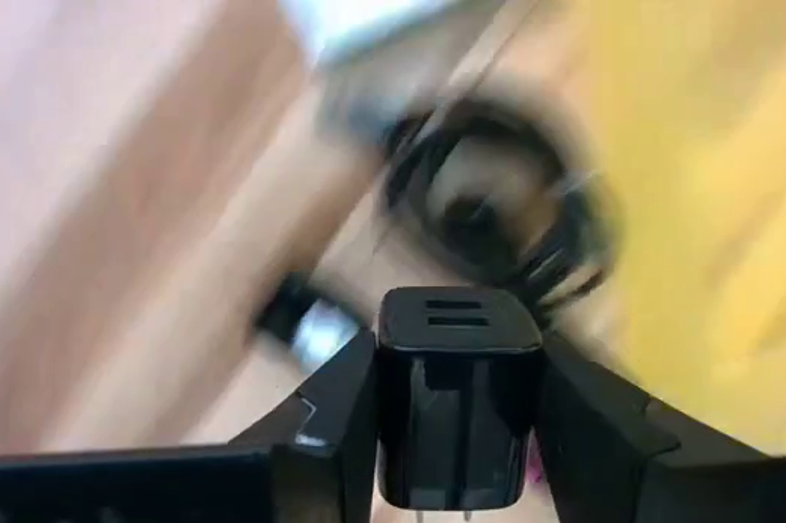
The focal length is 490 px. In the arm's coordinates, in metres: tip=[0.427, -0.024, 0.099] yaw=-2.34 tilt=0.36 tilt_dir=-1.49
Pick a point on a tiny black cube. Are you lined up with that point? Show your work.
Tiny black cube: pixel (451, 395)
Where the gripper would land: (469, 361)
Offset right in the picture ≈ -0.011 m
Offset up in the picture ≈ -0.001 m
Picture right, in the arm's axes = (cos(yaw), sin(yaw)) = (cos(-2.34), sin(-2.34)) = (-0.696, -0.718)
Picture up, in the arm's axes = (-sin(yaw), cos(yaw)) = (0.718, -0.696)
Move = offset right × picture right + offset up × picture up = -0.011 × (-0.696, -0.718) + (-0.001) × (0.718, -0.696) = (0.007, 0.009) m
Target = tip + move = (0.427, -0.024) + (0.007, 0.009) = (0.434, -0.015) m
Distance to move = √(0.007² + 0.009²) = 0.011 m
Lined up (within 0.02 m)? 0.011 < 0.02, so yes
